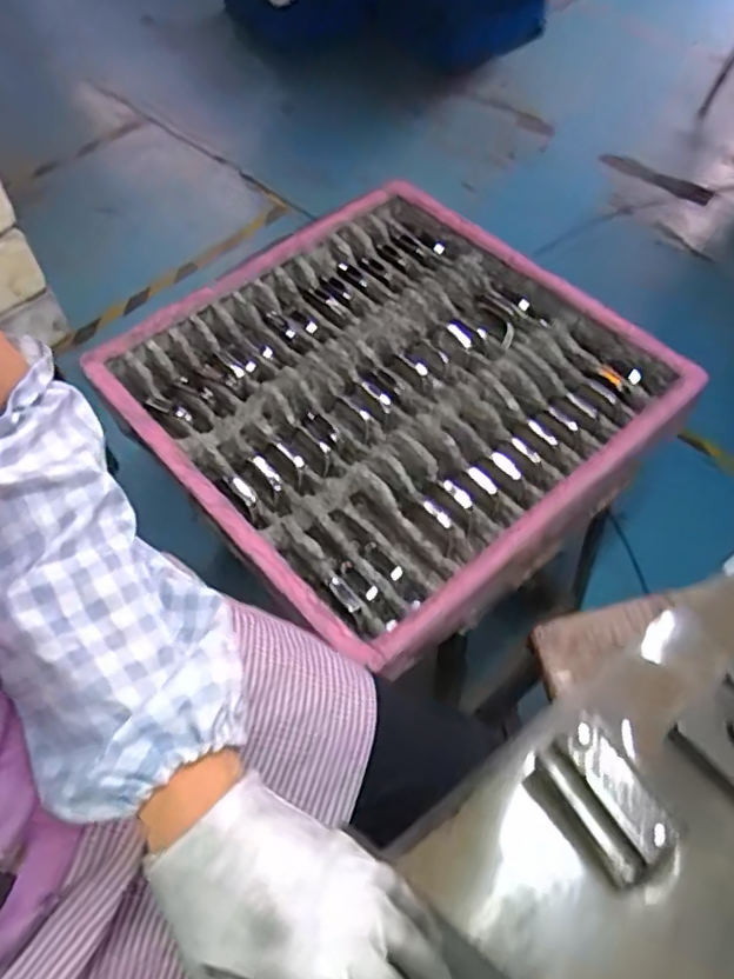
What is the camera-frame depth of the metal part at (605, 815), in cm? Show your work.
Opposite edges: (559, 734), (657, 873)
True size parallel to the image plane ≈ 8.6 cm
Size in the image = √((657 - 559)² + (873 - 734)²) = 170 px
Focal length ≈ 730 px
Distance = focal length × true size / size in the image = 730 × 8.6 / 170 = 36.9 cm
